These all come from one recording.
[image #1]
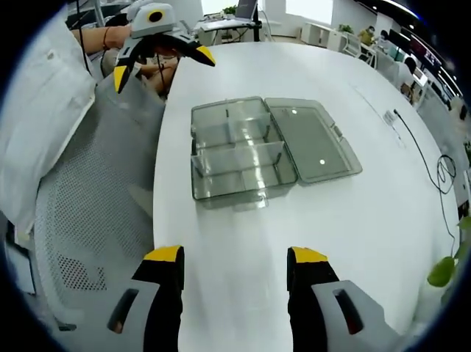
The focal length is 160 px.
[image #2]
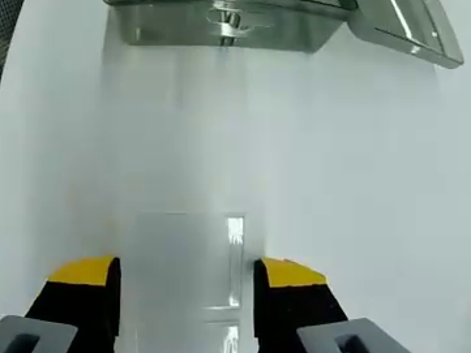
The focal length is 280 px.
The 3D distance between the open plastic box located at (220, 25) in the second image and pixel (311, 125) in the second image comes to 7.0 cm.
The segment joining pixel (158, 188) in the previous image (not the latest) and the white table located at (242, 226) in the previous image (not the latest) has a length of 13.9 cm.
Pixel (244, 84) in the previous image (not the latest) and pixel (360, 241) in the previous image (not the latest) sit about 40.1 cm from each other.
